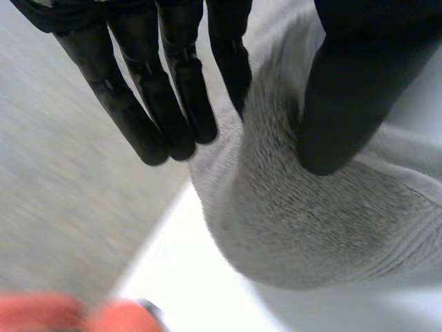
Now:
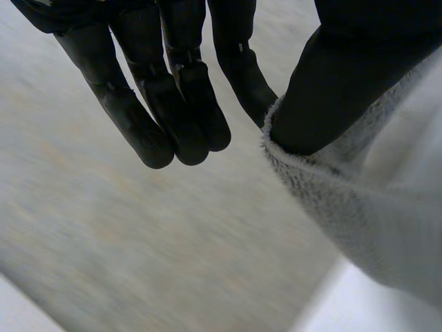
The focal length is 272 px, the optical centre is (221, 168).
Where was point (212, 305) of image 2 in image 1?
[41, 250]
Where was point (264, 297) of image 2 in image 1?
[101, 235]
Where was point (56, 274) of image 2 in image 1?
out of view
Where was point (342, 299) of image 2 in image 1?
[171, 227]
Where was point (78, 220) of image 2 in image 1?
out of view
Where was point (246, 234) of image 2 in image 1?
[78, 175]
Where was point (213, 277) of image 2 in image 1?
[40, 222]
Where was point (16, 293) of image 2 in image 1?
out of view
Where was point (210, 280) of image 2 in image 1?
[36, 225]
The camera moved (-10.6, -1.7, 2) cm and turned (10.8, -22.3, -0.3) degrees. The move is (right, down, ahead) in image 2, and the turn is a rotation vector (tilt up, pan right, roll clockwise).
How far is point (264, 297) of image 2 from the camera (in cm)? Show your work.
Same point in image 1: (101, 235)
Lens distortion: small
Corrected for the turn = (101, 235) rotated by (-10.8, 22.3, 0.3) degrees = (210, 284)
Parallax in x = 210 - 264 = -54 px
Pixels from centre = 210 - 221 = -11 px
Depth = (focal length * move right - pixels from centre * move ahead) / parallax = (272 * (-10.6) - (-11) * 2) / (-54) = (-2883.2 - (-22)) / (-54) = -2861.2 / (-54) = 53.0 cm
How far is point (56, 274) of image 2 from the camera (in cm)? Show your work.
Same point in image 1: out of view, so can't triangulate
Estimated depth ~ 47.9 cm
